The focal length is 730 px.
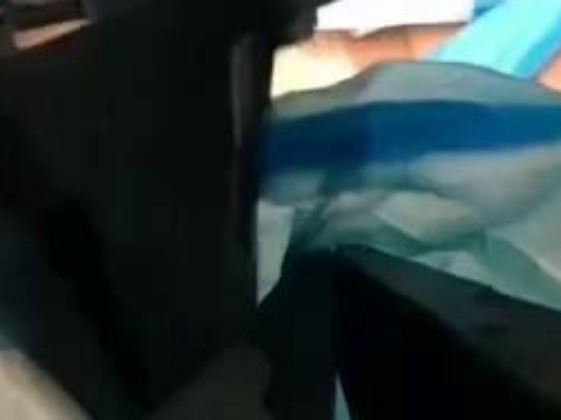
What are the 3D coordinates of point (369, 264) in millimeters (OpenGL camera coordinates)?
(12, -7, -98)

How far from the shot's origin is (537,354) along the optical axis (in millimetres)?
61

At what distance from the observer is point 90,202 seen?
0.279 feet

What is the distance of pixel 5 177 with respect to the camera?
7.9cm

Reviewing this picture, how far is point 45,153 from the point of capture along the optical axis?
8.1 centimetres

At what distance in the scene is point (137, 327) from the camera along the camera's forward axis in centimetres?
9.1

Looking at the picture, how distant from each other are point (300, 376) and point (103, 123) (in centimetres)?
3.7

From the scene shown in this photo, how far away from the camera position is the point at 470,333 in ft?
0.218

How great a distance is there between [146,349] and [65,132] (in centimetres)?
2.9

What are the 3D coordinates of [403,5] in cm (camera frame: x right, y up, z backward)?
(9.5, 15.9, -55.1)

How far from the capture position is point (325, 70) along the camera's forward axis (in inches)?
21.70

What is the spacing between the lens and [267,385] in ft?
0.217

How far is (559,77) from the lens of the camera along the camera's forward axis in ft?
1.772

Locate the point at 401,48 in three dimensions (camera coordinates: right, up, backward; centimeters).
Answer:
(9.4, 12.6, -55.5)
